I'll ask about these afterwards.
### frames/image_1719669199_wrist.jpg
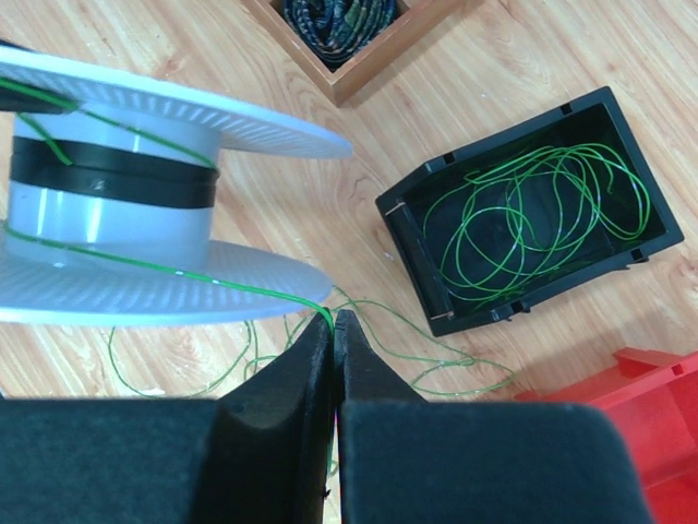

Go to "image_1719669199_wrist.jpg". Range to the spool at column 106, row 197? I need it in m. 0.173 m
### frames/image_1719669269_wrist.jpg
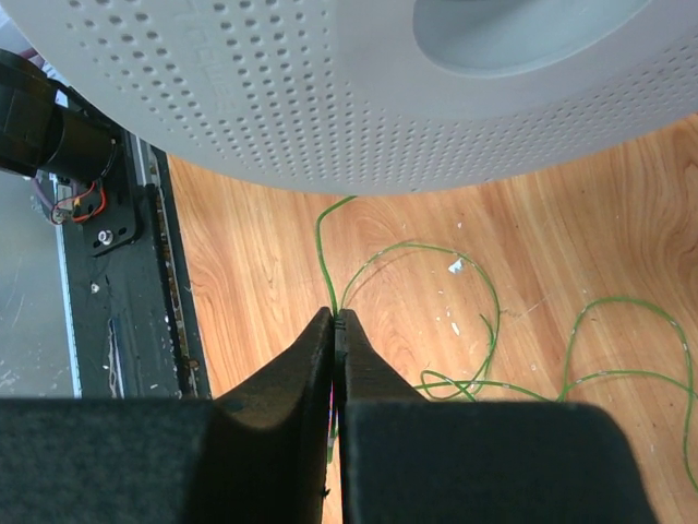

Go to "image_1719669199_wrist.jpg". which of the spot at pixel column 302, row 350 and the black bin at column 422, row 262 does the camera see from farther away the black bin at column 422, row 262
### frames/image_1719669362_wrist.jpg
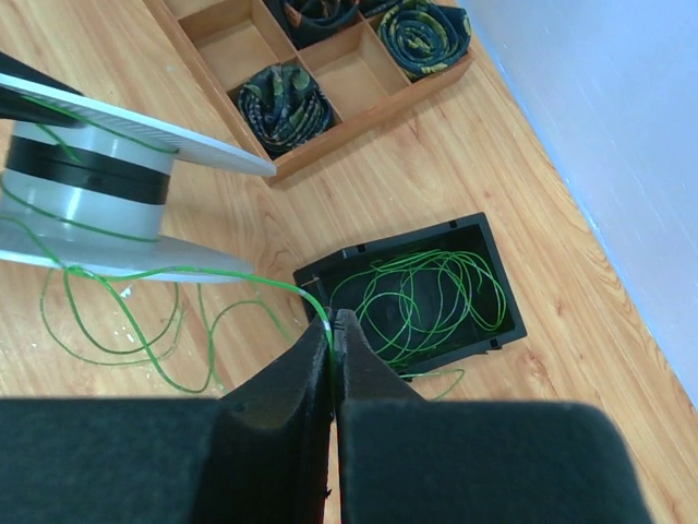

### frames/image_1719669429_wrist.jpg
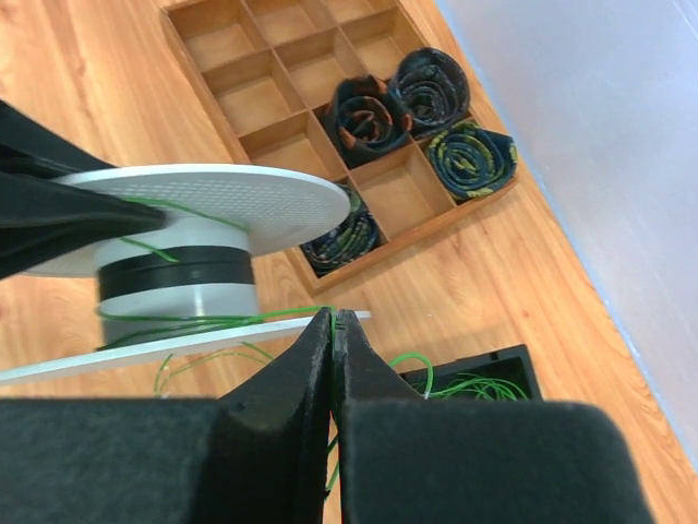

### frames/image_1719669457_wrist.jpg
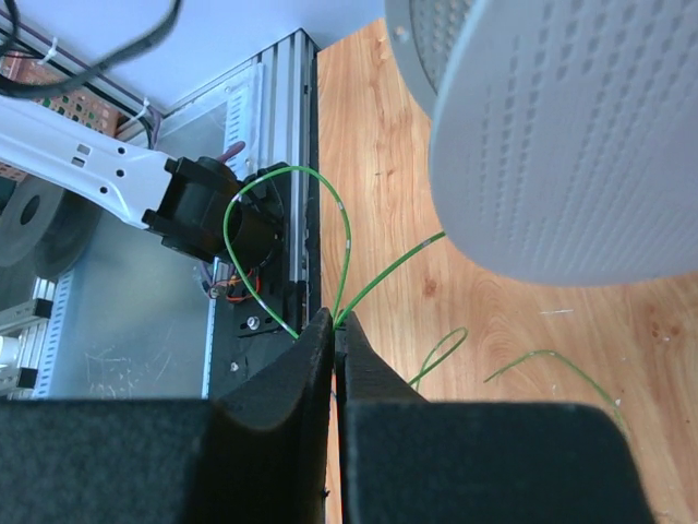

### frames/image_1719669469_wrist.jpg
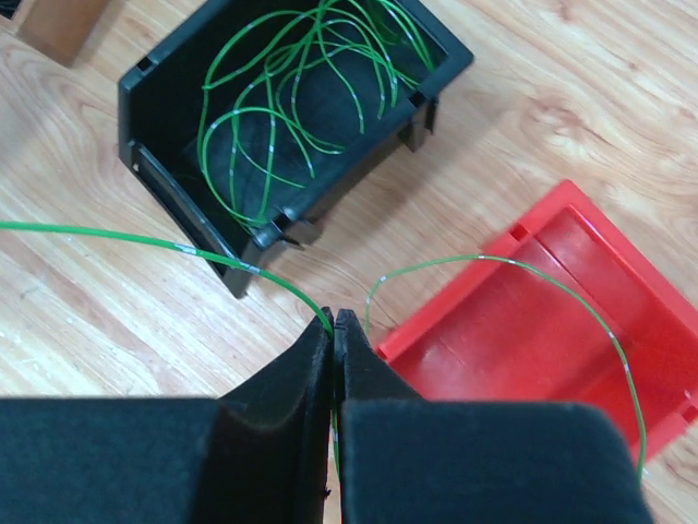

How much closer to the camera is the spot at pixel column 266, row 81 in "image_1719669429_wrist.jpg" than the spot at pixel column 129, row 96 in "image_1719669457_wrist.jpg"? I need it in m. 0.186 m
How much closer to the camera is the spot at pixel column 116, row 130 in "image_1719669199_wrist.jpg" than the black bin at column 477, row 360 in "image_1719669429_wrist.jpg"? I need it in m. 0.249 m
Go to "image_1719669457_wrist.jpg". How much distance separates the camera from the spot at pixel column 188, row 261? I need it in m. 0.604 m
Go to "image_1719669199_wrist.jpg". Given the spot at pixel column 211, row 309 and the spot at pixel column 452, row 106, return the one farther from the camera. the spot at pixel column 452, row 106
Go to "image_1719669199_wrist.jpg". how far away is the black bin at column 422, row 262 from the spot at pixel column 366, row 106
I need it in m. 0.153 m
